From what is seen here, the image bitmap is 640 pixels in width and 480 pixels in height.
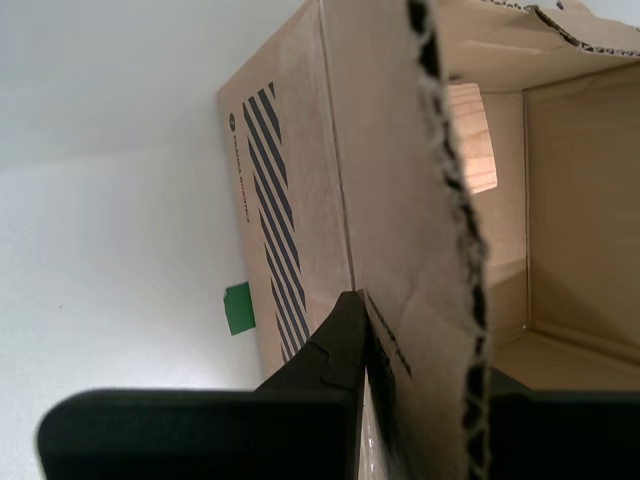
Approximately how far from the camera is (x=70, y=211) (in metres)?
0.165

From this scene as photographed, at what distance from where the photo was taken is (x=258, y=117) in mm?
149

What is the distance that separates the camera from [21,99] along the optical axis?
15.3 cm

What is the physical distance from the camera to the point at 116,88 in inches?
6.63

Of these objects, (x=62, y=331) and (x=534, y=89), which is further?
(x=534, y=89)

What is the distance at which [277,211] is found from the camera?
0.150 meters

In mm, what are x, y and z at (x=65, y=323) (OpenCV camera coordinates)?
(-114, 34, 169)

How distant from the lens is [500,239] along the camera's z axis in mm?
294

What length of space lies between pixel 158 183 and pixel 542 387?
261 mm

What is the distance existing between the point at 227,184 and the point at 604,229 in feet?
0.806

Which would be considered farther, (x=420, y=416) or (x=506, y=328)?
(x=506, y=328)

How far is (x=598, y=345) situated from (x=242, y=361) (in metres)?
0.250

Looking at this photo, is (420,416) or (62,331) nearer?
(420,416)

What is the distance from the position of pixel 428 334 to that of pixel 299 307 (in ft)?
0.293

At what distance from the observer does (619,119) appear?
0.242 meters

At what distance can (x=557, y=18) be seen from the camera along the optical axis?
0.136m

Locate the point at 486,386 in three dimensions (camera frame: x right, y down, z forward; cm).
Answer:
(2.1, 1.9, 5.1)

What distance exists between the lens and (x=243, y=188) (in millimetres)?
181

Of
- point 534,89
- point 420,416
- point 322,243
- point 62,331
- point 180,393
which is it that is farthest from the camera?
point 534,89

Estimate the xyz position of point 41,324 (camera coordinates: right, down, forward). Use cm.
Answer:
(-12.2, 3.4, 16.5)

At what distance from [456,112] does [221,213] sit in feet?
0.446

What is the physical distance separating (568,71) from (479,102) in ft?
0.229

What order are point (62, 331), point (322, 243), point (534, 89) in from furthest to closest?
point (534, 89)
point (62, 331)
point (322, 243)
